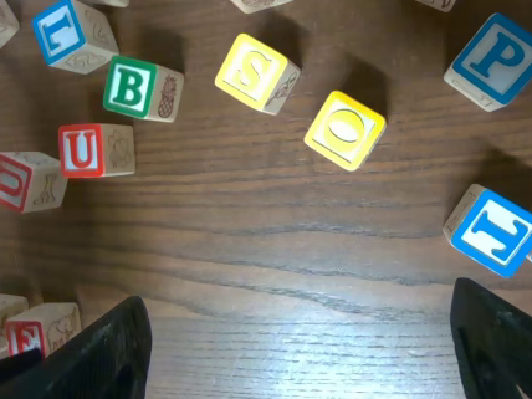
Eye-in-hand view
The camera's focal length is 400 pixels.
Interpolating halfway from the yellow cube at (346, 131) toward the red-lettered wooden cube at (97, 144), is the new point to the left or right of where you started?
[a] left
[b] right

a

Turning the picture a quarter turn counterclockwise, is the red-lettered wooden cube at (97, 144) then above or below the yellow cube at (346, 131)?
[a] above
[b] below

b

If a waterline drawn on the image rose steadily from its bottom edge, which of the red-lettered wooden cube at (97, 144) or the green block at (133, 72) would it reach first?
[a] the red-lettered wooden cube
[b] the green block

a

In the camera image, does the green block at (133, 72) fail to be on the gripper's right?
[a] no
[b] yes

b

